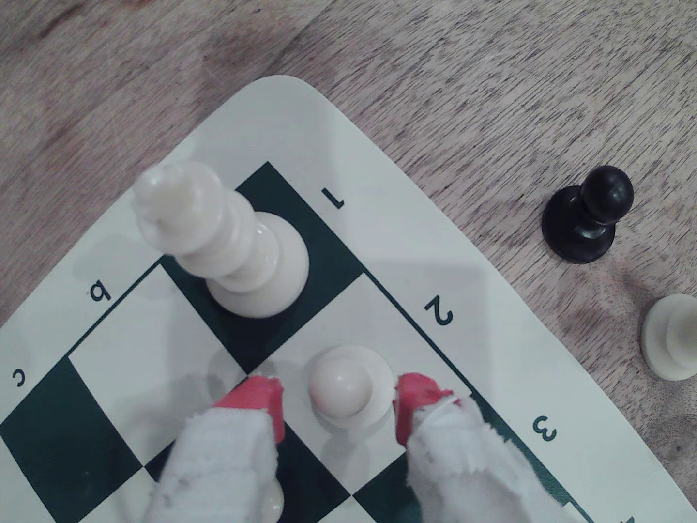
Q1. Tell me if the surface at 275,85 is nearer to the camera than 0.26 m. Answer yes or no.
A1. yes

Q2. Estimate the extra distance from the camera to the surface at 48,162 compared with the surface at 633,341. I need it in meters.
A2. 0.029

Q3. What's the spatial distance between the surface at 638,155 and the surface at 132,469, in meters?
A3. 0.155

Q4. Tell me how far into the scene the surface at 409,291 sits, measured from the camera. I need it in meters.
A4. 0.138

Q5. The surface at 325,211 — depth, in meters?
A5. 0.144

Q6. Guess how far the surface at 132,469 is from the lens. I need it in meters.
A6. 0.136

